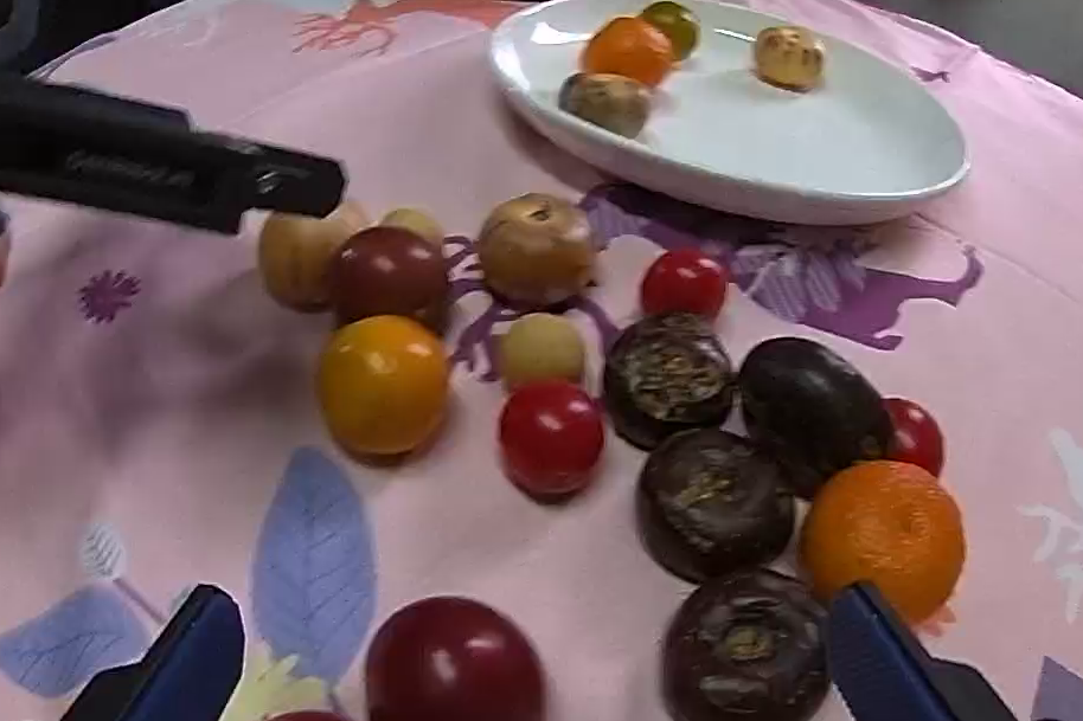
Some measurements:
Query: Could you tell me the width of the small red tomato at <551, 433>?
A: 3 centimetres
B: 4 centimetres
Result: A
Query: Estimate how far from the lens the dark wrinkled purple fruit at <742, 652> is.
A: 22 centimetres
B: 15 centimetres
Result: B
